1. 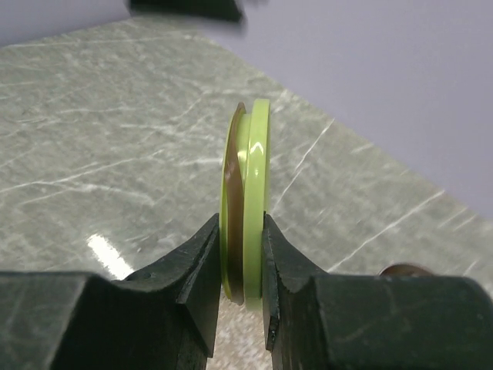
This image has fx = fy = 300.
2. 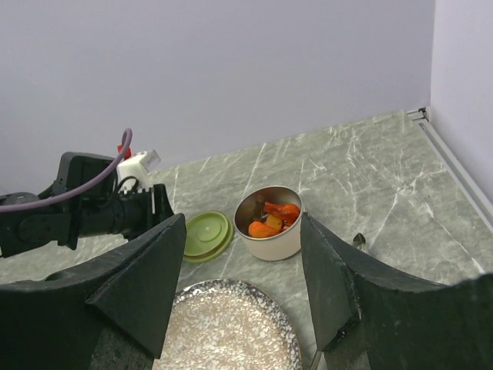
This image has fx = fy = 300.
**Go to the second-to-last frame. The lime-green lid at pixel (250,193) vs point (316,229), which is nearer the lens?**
The lime-green lid at pixel (250,193)

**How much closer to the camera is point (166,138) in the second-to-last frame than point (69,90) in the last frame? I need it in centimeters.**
19.3 centimeters

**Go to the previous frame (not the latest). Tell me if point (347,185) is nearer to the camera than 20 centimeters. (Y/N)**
N

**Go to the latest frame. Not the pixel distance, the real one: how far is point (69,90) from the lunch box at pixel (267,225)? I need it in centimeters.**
57.1 centimeters

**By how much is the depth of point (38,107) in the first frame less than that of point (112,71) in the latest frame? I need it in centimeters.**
16.5 centimeters

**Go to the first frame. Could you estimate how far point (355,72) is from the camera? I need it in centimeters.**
54.8 centimeters

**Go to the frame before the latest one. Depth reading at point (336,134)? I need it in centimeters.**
59.0 centimeters

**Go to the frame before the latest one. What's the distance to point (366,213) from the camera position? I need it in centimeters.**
47.6 centimeters

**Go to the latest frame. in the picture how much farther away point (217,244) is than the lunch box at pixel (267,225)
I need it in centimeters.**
7.4 centimeters

